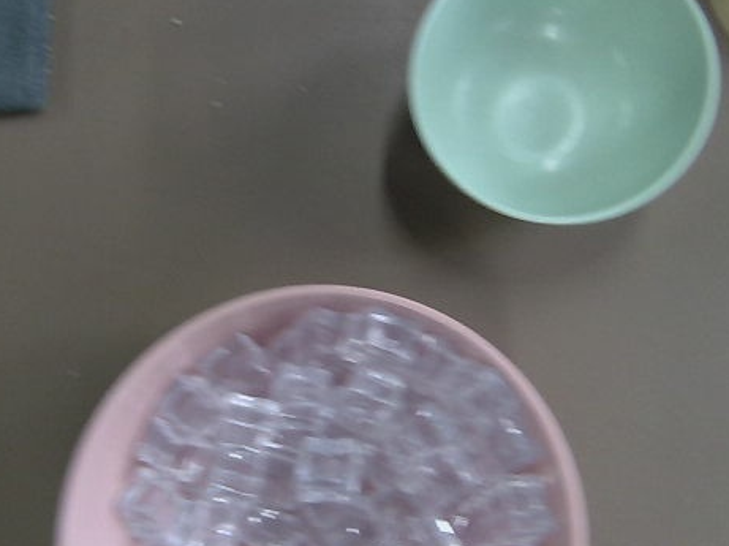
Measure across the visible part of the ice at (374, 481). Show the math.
Actual size: about 17.5 cm
Opposite edges: (130, 481), (549, 481)
Size in pixels = 549 - 130 = 419 px
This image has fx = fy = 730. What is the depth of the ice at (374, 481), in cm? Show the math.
Distance = focal length * actual size / size in pixels = 730 * 17.5 / 419 = 30.5 cm
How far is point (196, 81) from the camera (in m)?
0.396
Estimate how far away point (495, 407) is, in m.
0.298
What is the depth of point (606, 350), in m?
0.370
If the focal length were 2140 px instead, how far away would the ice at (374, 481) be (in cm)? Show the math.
Distance = focal length * actual size / size in pixels = 2140 * 17.5 / 419 = 89.4 cm
